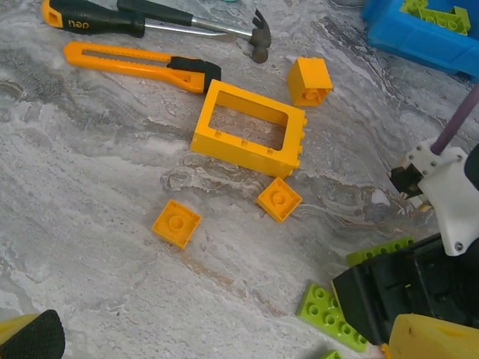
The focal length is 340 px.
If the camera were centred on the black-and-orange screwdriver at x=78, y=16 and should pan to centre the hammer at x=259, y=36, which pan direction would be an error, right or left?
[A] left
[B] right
A
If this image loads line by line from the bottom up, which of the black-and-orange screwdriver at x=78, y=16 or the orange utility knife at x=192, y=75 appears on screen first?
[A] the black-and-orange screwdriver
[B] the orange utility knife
B
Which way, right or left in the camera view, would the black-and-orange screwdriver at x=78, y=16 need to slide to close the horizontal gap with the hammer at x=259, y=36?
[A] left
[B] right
B
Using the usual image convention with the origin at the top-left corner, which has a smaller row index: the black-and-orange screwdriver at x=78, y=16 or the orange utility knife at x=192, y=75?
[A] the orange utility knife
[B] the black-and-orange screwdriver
B
